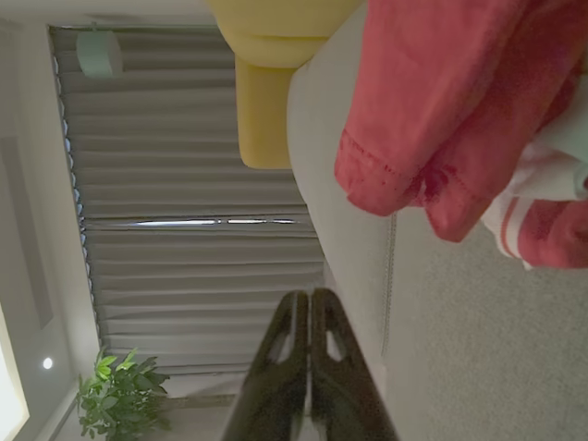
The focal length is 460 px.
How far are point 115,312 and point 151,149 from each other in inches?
58.19

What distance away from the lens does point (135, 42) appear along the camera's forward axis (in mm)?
3506

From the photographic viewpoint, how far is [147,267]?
3.93 meters

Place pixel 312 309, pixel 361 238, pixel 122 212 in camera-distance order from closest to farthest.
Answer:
pixel 312 309 → pixel 361 238 → pixel 122 212

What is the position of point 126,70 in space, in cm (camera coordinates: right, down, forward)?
(-125.1, -111.0, 354.9)

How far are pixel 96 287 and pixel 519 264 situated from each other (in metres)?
4.21

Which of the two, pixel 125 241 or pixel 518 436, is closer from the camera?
pixel 518 436

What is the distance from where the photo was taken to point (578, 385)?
0.15 meters

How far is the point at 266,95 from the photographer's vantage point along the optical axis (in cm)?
275.3

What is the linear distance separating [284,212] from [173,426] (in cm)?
194.6

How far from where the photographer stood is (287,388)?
0.237 ft

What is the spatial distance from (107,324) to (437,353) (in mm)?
4232

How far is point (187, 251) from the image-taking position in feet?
12.83

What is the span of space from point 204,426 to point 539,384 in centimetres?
369.7

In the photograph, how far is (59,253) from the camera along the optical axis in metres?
3.79

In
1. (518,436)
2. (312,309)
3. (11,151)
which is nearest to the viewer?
(312,309)

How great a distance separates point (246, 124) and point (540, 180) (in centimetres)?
277.7

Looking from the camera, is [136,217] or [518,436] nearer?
[518,436]

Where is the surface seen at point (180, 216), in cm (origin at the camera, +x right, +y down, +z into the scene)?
(-93.9, -2.5, 382.9)

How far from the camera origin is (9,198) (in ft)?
10.87

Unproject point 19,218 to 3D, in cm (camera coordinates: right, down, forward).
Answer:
(-204.2, -1.0, 343.8)

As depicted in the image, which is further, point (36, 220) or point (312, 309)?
point (36, 220)

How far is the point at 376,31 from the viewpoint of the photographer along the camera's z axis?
0.623 ft
